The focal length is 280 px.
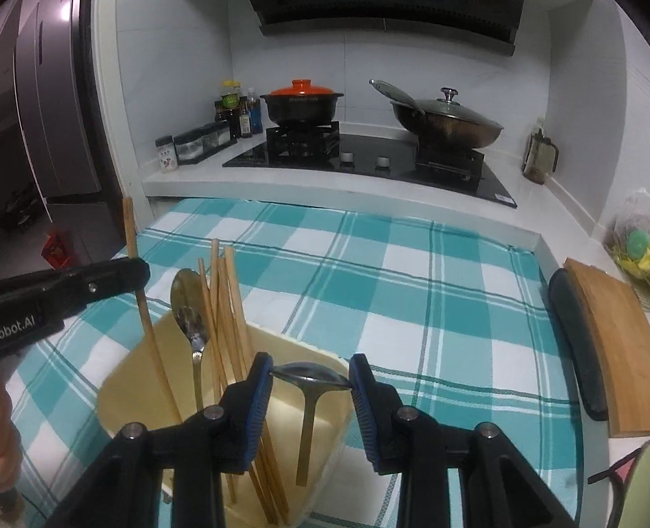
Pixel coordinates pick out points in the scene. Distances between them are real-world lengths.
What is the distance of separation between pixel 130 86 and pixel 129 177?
0.280 metres

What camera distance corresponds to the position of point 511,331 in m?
0.322

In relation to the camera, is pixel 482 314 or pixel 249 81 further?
pixel 249 81

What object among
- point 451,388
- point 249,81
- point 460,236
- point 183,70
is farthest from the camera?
point 249,81

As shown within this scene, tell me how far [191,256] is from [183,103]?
64.5 cm

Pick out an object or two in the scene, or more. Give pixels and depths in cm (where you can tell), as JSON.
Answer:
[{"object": "checked desk", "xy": [449, 299], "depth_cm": 37.4}, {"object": "cream plastic utensil holder", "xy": [313, 429]}, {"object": "steel spoon", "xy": [309, 376]}]

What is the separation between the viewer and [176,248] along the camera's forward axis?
0.481 meters

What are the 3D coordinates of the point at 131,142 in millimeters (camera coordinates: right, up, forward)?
(-535, 358, 584)

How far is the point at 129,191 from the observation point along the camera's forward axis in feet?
2.073

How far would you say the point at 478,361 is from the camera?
289 millimetres

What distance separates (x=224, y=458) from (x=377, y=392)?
0.183ft

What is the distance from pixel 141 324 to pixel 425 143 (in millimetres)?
766

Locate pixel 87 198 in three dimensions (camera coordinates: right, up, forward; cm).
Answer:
(-86.4, 26.6, 71.6)

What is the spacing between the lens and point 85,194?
0.703 meters

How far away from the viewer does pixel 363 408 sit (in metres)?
0.085

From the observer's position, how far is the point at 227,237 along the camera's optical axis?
502 millimetres

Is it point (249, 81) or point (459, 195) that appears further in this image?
point (249, 81)

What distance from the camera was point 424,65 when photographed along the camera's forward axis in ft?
2.453
